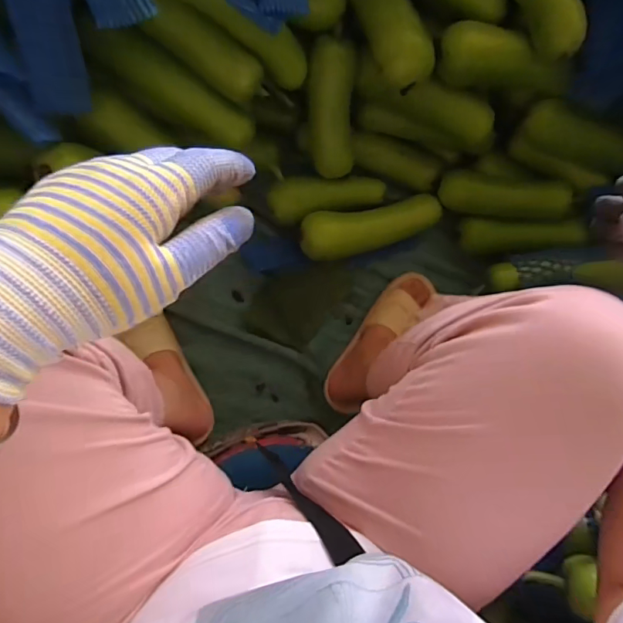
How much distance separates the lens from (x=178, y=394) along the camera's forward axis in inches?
23.25

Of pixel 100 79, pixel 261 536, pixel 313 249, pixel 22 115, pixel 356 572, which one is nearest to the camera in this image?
pixel 356 572

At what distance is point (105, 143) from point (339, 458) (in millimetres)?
473

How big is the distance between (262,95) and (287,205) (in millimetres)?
158

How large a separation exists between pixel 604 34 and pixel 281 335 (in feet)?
1.871

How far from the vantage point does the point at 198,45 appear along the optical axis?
532 mm

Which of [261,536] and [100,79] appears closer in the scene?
[261,536]

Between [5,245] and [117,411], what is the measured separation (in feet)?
0.638

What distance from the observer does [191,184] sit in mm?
229

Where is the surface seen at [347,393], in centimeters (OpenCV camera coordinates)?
(5.1, 11.3, 62.4)

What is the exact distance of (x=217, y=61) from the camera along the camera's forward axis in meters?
0.541

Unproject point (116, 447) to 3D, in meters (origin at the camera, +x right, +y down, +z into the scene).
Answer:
(-0.144, 0.102, 0.350)

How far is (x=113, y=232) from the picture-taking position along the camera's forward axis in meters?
0.201

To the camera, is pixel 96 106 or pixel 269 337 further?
pixel 269 337

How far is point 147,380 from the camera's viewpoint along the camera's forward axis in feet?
1.548

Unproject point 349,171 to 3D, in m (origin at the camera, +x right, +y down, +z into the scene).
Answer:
(0.058, -0.209, 0.681)

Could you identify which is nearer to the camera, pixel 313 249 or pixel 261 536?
pixel 261 536

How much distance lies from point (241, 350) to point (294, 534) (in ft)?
1.252

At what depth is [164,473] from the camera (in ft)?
1.270

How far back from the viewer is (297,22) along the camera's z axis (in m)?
0.572

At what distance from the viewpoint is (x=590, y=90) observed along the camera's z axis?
1.783 feet

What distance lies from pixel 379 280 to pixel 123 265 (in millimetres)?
574

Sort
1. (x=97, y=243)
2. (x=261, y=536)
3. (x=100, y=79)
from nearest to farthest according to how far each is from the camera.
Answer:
(x=97, y=243), (x=261, y=536), (x=100, y=79)
